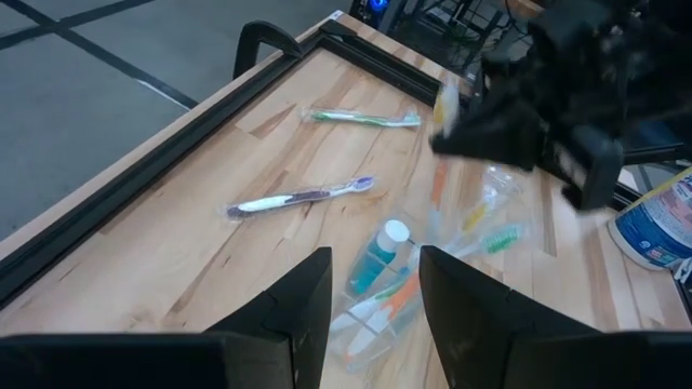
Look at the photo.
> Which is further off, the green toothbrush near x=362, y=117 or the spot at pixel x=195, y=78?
The spot at pixel x=195, y=78 is farther.
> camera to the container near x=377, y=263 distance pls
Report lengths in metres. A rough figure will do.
Roughly 0.31 metres from the viewpoint.
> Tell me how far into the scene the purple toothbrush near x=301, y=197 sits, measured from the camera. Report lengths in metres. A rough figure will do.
The camera is 0.41 metres from the purple toothbrush near x=301, y=197.
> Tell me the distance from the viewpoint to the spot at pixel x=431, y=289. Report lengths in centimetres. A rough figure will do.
Roughly 9 centimetres.
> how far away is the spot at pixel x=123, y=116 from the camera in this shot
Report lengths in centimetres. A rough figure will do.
Maybe 145 centimetres.
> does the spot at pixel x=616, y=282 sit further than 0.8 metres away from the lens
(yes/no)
No.
